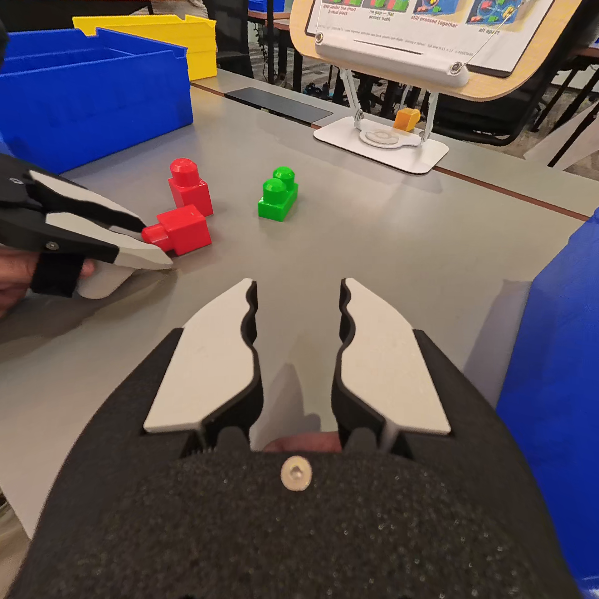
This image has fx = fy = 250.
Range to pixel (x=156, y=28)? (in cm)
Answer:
Pixel (x=156, y=28) sits about 52.3 cm away.
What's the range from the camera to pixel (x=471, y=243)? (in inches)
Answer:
It's 12.0 in away.
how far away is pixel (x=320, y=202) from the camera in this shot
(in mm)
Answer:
340 mm.
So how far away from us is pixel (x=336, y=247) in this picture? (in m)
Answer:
0.284 m or so.
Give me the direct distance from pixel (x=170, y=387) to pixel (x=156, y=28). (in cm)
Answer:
My estimate is 78.7 cm.
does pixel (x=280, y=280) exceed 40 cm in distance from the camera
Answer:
No.
